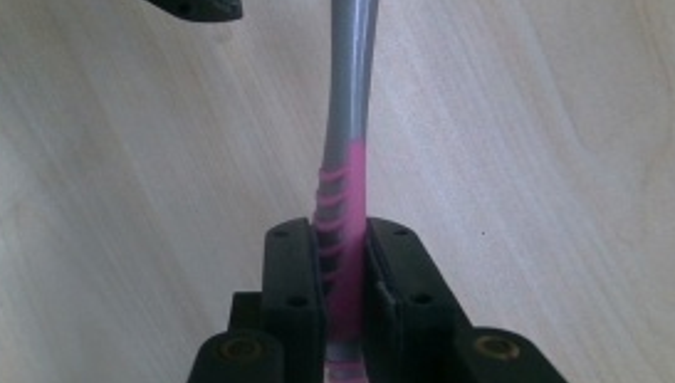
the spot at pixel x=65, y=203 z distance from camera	0.159 m
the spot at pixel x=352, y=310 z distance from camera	0.094 m
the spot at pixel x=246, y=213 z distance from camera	0.162 m
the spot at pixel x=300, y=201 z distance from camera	0.162 m
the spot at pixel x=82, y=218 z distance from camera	0.160 m
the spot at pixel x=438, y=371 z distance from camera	0.077 m
